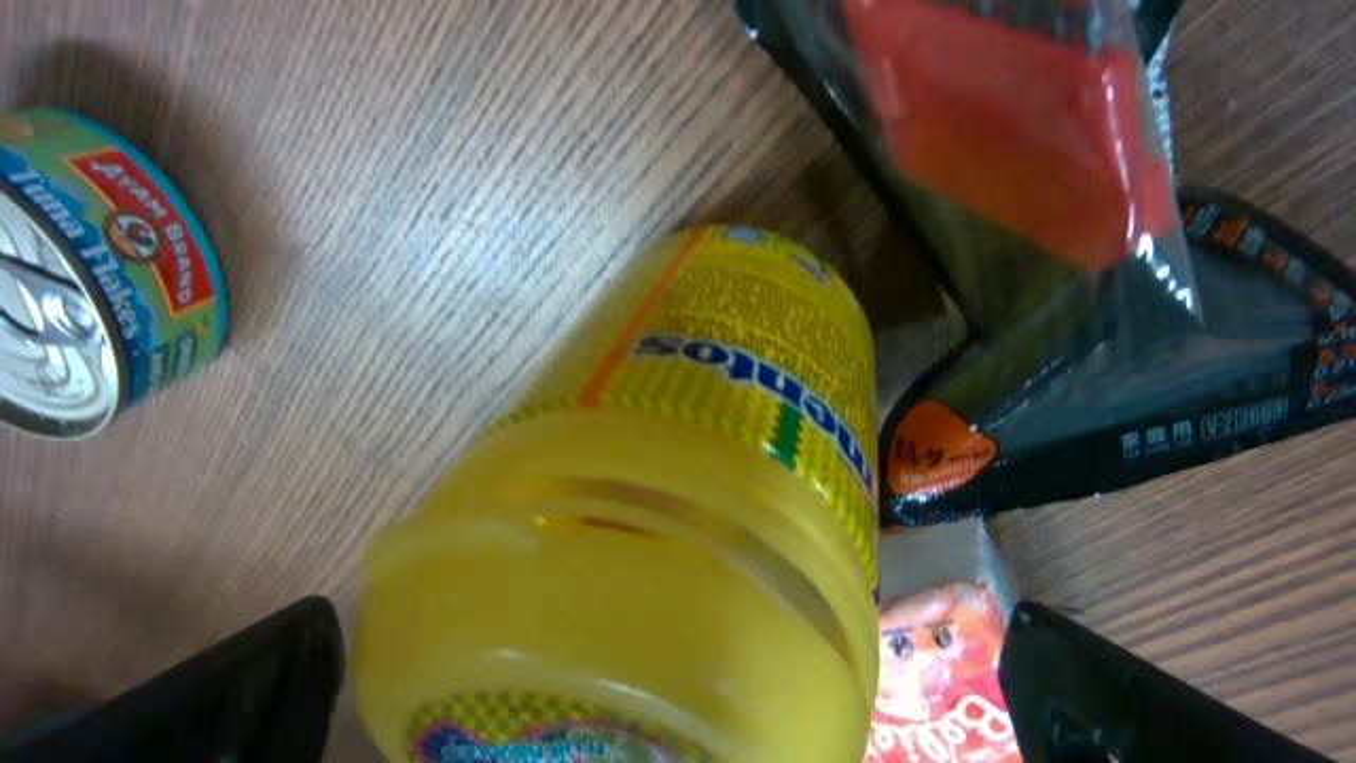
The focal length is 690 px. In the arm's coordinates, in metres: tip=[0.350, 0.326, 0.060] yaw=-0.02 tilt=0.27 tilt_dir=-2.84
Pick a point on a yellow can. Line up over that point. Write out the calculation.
Yellow can: at (619, 613)
Where the gripper would land: (751, 390)
Offset right in the image: about 0.003 m
Offset up in the image: about 0.033 m (measured in the arm's xy plane; from this camera angle, the point appears below the landing spot)
Image right, in the arm's axes = (cos(yaw), sin(yaw)) = (cos(-0.02), sin(-0.02)) = (1.000, -0.020)
Image up, in the arm's axes = (-sin(yaw), cos(yaw)) = (0.020, 1.000)
Move = offset right * image right + offset up * image up = 0.003 * (1.000, -0.020) + 0.033 * (0.020, 1.000) = (0.004, 0.033) m
Goal = tip + move = (0.350, 0.326) + (0.004, 0.033) = (0.354, 0.359) m
Distance to move = sqrt(0.004^2 + 0.033^2) = 0.033 m
Lined up before the move (within 0.02 m)? 0.033 >= 0.02, so no
